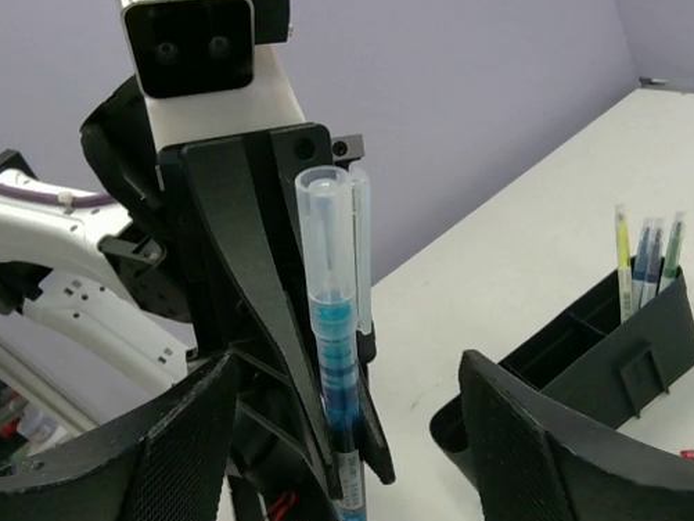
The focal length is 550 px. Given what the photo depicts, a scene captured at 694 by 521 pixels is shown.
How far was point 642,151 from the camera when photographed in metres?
0.733

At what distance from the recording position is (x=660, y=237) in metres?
0.435

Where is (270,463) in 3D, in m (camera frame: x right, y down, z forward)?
(-0.082, 0.217, 0.575)

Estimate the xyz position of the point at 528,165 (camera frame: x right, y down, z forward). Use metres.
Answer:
(0.299, -0.156, 0.901)

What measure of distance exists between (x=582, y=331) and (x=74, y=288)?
44.8 cm

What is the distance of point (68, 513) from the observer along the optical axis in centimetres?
6.0

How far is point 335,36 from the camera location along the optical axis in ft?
2.415

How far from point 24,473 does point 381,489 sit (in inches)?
20.27

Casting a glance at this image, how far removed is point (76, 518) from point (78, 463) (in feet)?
0.045

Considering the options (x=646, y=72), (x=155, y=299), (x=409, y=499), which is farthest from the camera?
(x=646, y=72)

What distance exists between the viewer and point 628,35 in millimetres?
872

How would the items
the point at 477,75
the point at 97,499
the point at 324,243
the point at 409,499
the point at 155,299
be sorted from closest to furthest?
the point at 97,499
the point at 324,243
the point at 155,299
the point at 409,499
the point at 477,75

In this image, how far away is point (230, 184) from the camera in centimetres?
18.5

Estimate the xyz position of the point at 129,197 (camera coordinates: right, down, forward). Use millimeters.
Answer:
(-109, -31, 276)

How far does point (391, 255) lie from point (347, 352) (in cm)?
74.8

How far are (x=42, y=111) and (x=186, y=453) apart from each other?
0.683m

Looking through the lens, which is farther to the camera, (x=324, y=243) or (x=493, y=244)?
(x=493, y=244)

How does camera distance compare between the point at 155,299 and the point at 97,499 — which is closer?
the point at 97,499

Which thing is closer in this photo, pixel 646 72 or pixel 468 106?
pixel 468 106

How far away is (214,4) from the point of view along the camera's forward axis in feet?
0.578

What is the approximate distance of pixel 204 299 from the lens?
20.6 cm

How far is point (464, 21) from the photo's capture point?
0.784 m

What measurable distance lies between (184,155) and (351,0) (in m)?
0.626
